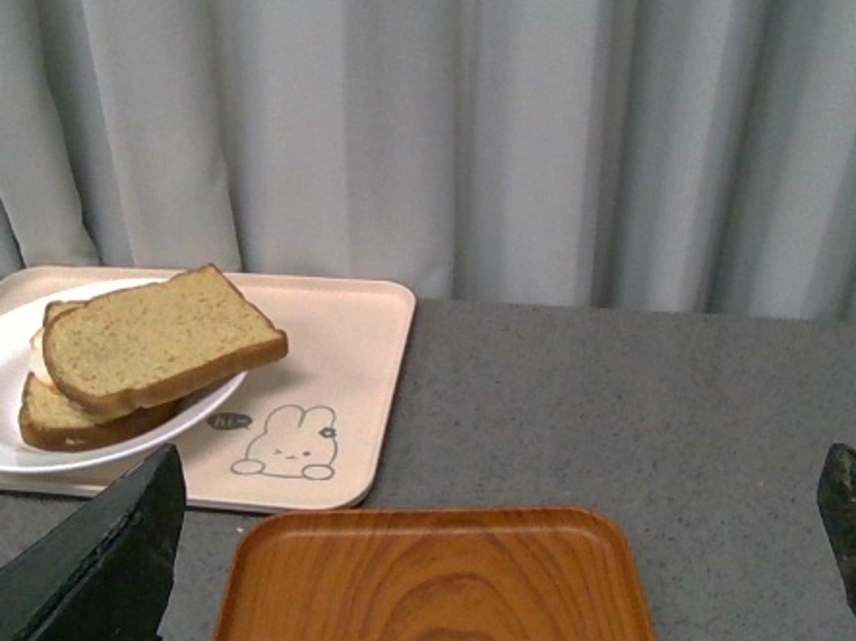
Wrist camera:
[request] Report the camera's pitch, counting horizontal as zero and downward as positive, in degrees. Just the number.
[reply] 32
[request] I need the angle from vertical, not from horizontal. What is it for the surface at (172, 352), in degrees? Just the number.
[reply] 80
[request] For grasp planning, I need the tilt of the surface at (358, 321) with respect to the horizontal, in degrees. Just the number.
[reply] 1
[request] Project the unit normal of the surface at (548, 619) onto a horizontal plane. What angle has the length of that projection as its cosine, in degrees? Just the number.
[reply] 89
